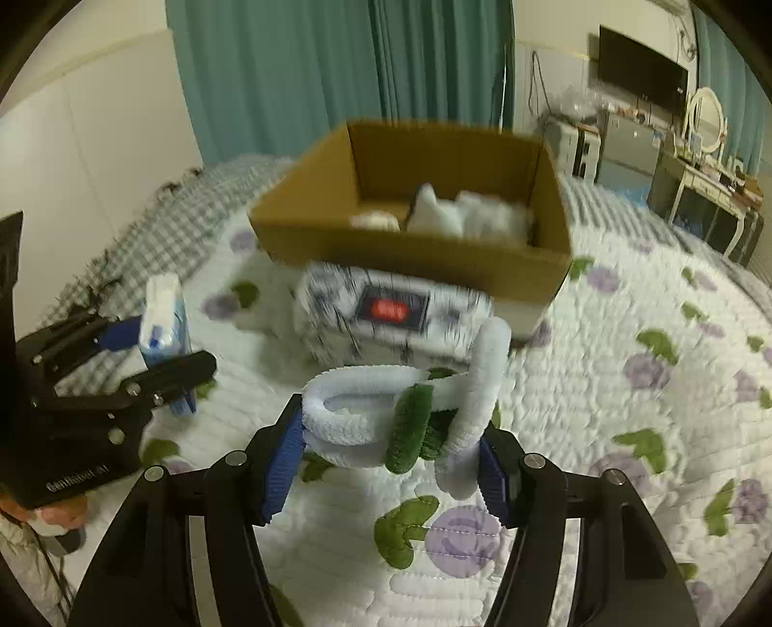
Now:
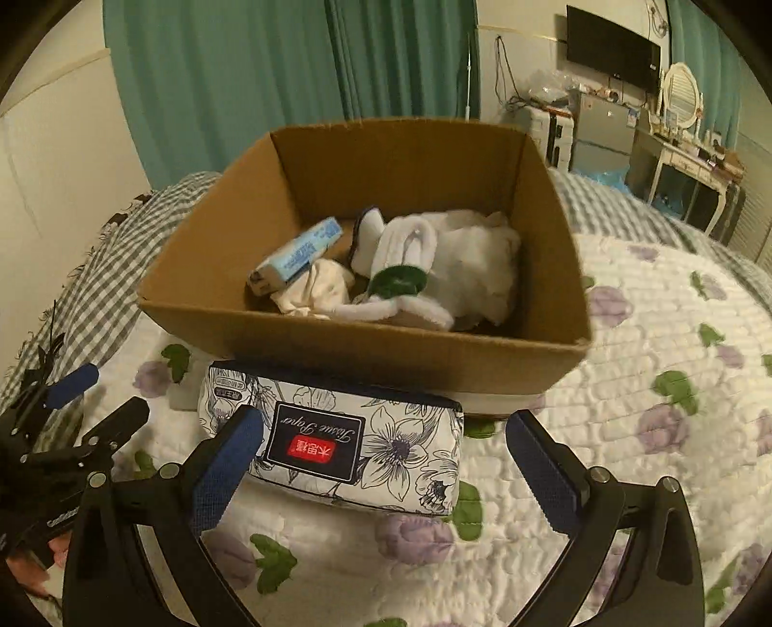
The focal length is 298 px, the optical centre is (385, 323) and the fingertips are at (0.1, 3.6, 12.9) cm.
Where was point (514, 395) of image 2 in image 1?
[523, 304]
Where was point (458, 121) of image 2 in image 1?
[493, 131]
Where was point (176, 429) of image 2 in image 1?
[241, 347]
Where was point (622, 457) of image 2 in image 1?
[612, 389]
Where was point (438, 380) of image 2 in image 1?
[475, 284]
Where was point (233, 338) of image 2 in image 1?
[330, 246]
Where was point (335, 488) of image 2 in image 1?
[407, 338]
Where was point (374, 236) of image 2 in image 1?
[429, 203]
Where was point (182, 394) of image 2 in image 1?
[251, 316]
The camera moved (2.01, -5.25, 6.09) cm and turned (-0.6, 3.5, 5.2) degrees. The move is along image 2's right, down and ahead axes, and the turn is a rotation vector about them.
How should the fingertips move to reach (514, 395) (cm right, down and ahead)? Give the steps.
Same point in image 1: (523, 304)
Lens distortion: too large to triangulate
Depth ≈ 12.1 cm
Right of the camera ≈ 5.7 cm
Down from the camera ≈ 3.2 cm
Offset = (right, down, depth) − fingertips = (5.7, 3.2, 12.1) − (0.1, 3.6, 12.9) = (5.6, -0.4, -0.8) cm
Is that point where the fingertips would close? no
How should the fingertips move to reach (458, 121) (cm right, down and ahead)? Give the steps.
Same point in image 1: (493, 131)
Lens distortion: too large to triangulate
Depth ≈ 17.9 cm
Right of the camera ≈ 5.4 cm
Down from the camera ≈ -15.0 cm
Offset = (right, down, depth) − fingertips = (5.4, -15.0, 17.9) − (0.1, 3.6, 12.9) = (5.3, -18.6, 5.0) cm
Is that point where the fingertips would close? no
